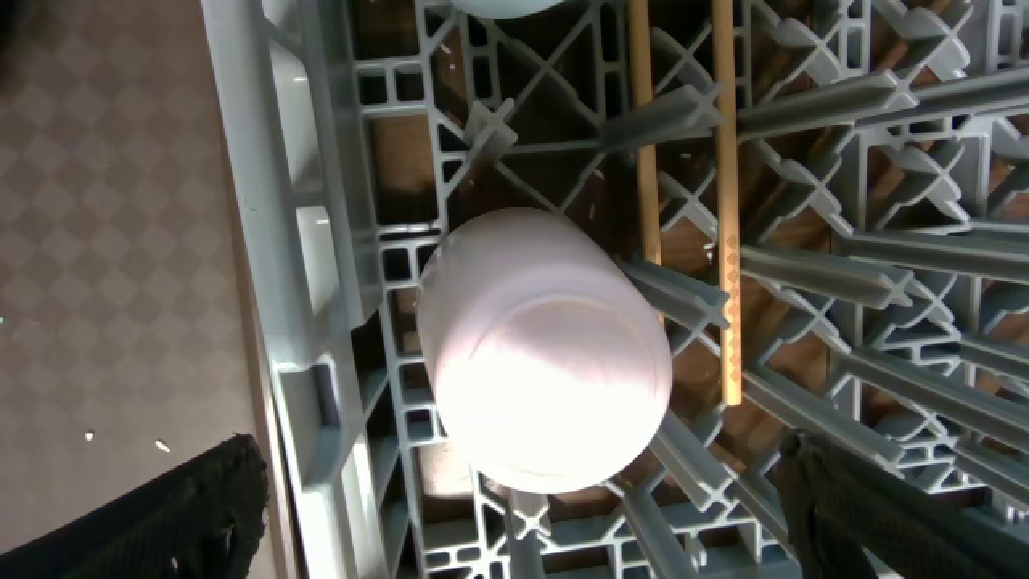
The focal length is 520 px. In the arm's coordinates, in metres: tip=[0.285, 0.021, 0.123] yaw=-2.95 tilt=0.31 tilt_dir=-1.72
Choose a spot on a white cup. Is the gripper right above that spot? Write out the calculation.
White cup: pixel (544, 343)
Going straight down, the gripper lands at: (497, 424)
Gap right in the picture ≈ 0.011 m
Gap up in the picture ≈ 0.018 m
Picture right, in the arm's axes = (cos(yaw), sin(yaw)) = (cos(-2.95), sin(-2.95)) = (-0.982, -0.190)
Picture up, in the arm's axes = (-sin(yaw), cos(yaw)) = (0.190, -0.982)
Move = gap right × picture right + gap up × picture up = 0.011 × (-0.982, -0.190) + 0.018 × (0.190, -0.982) = (-0.007, -0.020) m
Goal = tip + move = (0.285, 0.021) + (-0.007, -0.020) = (0.278, 0.001) m
Distance to move = √((-0.007)² + (-0.020)²) = 0.021 m
Lined up (within 0.02 m)? 0.021 ≥ 0.02, so no
